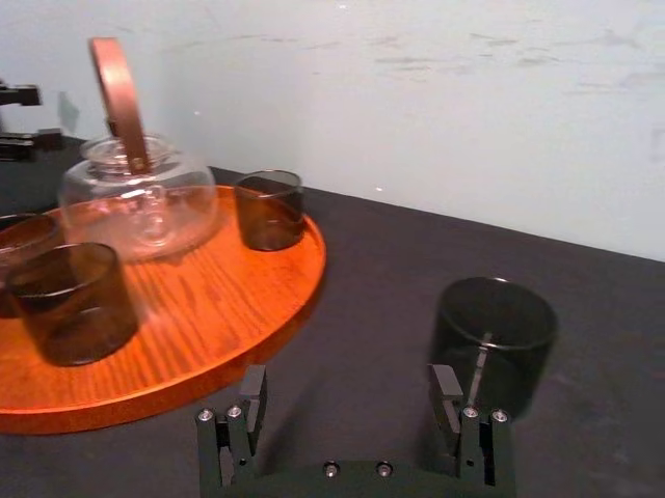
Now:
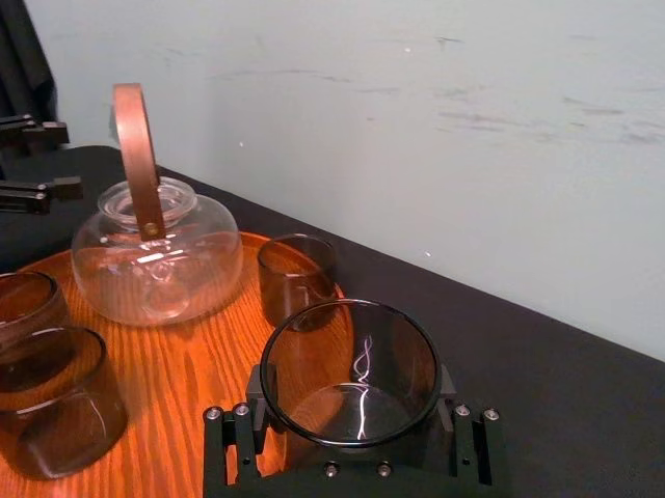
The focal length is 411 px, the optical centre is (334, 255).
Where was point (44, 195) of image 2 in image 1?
[31, 142]
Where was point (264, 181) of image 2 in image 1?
[223, 145]
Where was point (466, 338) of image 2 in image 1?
[416, 242]
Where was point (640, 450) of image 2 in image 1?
[553, 294]
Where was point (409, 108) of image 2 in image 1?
[349, 58]
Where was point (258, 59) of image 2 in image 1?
[207, 29]
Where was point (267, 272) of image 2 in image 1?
[244, 201]
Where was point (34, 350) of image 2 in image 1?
[47, 269]
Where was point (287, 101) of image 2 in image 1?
[238, 65]
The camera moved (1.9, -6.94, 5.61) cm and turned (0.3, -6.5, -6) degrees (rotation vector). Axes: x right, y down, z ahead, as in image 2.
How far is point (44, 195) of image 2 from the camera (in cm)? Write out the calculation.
Match in image 1: (31, 142)
Lens distortion: small
With the camera's turn undone = (31, 142) rotated by (-0.3, 6.5, 6) degrees = (110, 126)
Shift in y = 126 − 195 = -69 px
Pixels from centre = 126 − 255 = -129 px
Depth = (focal length × move down − pixels from centre × move ahead) / shift = (411 × (-6.94) − (-129) × 5.61) / (-69) = (-2852.34 − (-723.69)) / (-69) = -2128.65 / (-69) = 30.9 cm
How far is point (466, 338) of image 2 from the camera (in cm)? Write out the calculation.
Match in image 1: (416, 242)
Lens distortion: small
With the camera's turn undone = (416, 242) rotated by (-0.3, 6.5, 6) degrees = (467, 255)
Shift in y = 255 − 338 = -83 px
Pixels from centre = 255 − 255 = 0 px
Depth = (focal length × move down − pixels from centre × move ahead) / shift = (411 × (-6.94) − 0 × 5.61) / (-83) = (-2852.34 − 0) / (-83) = -2852.34 / (-83) = 34.4 cm
